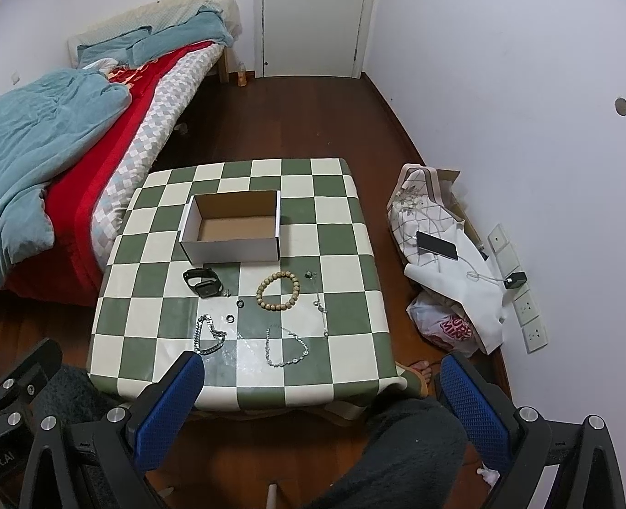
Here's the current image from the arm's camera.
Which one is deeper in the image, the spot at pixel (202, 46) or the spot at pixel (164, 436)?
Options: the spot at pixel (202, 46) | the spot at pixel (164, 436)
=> the spot at pixel (202, 46)
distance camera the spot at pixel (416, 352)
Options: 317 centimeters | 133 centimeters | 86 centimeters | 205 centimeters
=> 86 centimeters
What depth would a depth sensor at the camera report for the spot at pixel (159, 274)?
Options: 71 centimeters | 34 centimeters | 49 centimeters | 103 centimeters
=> 49 centimeters
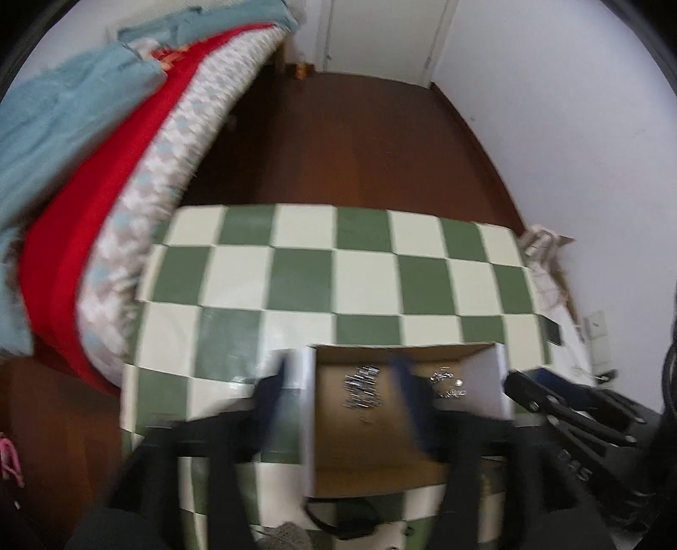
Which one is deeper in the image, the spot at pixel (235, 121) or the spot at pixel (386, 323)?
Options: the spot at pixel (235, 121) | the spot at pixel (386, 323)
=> the spot at pixel (235, 121)
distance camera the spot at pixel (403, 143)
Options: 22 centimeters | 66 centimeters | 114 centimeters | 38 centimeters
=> 114 centimeters
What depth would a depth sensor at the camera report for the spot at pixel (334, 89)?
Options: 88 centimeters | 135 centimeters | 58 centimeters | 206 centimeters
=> 135 centimeters
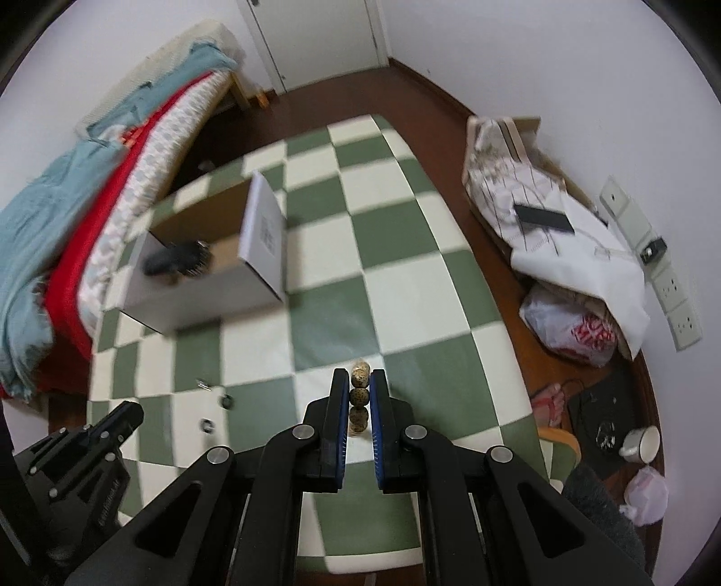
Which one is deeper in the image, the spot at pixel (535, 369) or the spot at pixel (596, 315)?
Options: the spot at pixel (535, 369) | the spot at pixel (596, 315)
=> the spot at pixel (535, 369)
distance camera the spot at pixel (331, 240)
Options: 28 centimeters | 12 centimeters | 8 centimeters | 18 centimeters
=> 28 centimeters
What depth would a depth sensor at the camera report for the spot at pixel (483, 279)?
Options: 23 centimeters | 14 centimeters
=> 23 centimeters
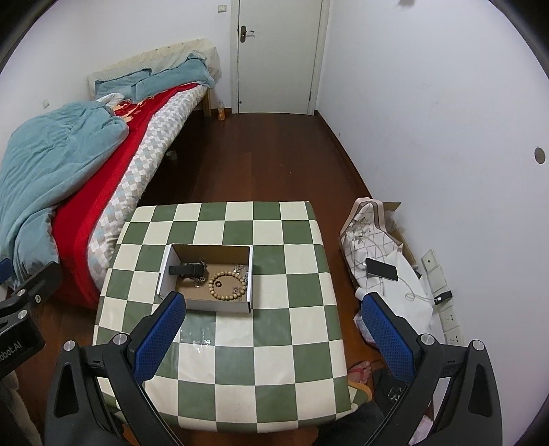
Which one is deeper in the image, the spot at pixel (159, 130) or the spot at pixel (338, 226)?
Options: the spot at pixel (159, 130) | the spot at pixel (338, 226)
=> the spot at pixel (338, 226)
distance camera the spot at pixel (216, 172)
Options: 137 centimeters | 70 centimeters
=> 137 centimeters
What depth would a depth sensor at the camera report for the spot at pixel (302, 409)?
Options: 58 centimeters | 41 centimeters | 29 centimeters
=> 29 centimeters
